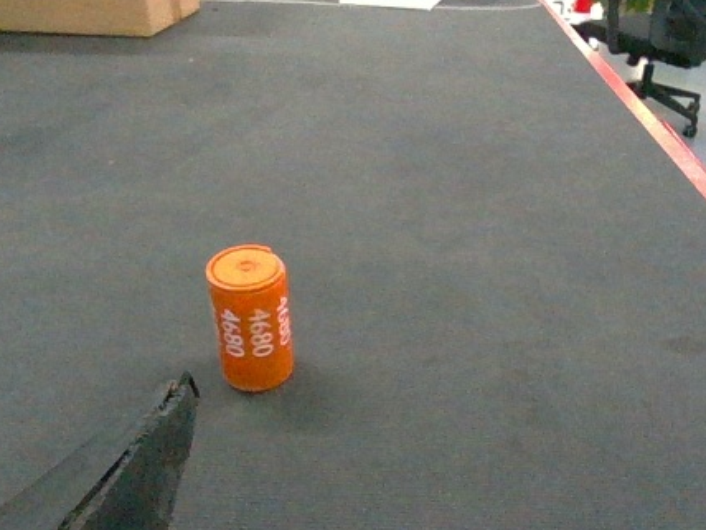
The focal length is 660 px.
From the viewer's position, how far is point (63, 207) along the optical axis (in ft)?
2.066

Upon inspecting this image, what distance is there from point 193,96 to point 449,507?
0.718m

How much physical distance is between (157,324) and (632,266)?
37.8 cm

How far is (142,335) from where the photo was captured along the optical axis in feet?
1.521

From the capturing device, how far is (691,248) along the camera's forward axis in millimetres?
569

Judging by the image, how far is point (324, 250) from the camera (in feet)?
1.844

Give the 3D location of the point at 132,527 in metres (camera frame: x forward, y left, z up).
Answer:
(0.083, 0.027, -0.032)

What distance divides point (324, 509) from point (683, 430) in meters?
0.217

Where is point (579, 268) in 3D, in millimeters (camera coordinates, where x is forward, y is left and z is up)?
(540, -188, -3)

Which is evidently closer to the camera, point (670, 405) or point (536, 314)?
point (670, 405)

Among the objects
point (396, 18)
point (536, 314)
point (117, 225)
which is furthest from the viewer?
point (396, 18)

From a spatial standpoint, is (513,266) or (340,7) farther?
(340,7)

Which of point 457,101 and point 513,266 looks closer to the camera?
point 513,266

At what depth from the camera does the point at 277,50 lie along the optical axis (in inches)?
43.83

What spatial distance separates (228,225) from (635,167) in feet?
1.465

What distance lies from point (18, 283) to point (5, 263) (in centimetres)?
3.6

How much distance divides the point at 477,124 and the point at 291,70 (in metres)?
0.341

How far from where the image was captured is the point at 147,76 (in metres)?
0.980

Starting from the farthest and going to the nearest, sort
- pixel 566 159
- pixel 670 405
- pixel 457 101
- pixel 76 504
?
pixel 457 101
pixel 566 159
pixel 670 405
pixel 76 504

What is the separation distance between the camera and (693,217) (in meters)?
0.620

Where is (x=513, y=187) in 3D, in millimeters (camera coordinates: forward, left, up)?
(673, -165, 80)

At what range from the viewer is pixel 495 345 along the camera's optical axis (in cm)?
45.2

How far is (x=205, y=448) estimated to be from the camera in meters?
0.379
